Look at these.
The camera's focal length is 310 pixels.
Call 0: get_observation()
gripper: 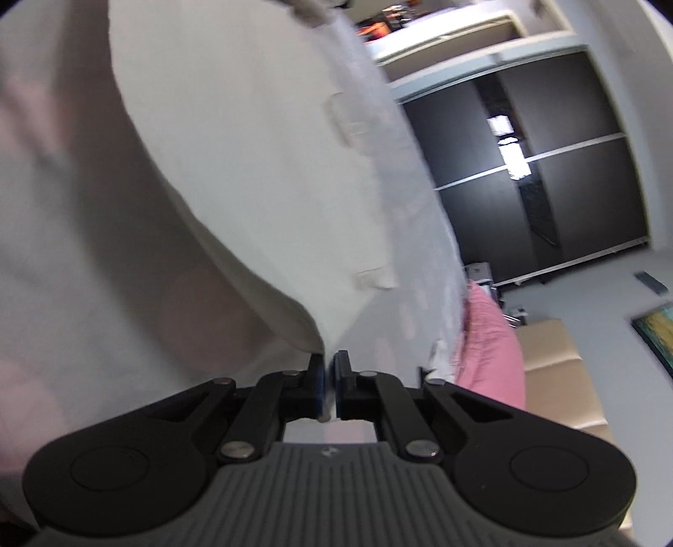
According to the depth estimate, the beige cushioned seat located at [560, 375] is 42.5 in from the camera.
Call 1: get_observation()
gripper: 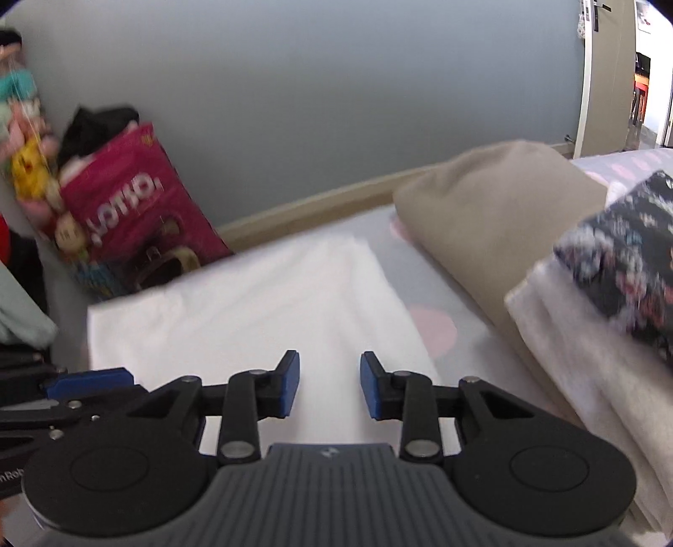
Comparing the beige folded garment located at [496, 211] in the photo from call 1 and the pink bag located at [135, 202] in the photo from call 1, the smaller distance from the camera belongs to the beige folded garment.
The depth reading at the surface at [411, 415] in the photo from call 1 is 2.8 in.
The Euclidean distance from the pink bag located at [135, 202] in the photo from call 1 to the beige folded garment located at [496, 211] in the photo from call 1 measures 37.4 in.
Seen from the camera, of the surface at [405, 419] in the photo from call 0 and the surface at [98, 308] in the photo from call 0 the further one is the surface at [98, 308] in the photo from call 0.
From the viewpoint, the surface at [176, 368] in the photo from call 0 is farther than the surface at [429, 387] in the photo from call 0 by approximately 3.7 in.
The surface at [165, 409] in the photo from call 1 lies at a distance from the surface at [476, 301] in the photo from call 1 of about 12.4 in.
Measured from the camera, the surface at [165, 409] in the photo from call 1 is 2.9 in away.
